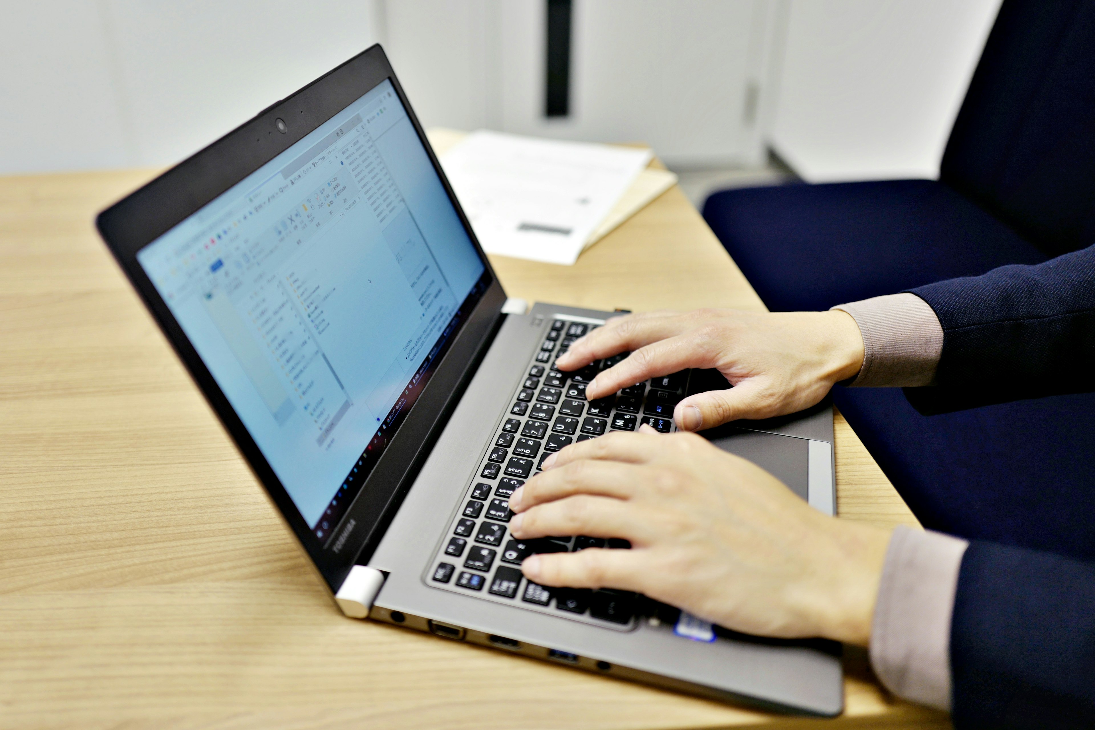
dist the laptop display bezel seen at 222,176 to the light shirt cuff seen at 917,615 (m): 0.361
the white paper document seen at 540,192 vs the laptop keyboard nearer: laptop keyboard
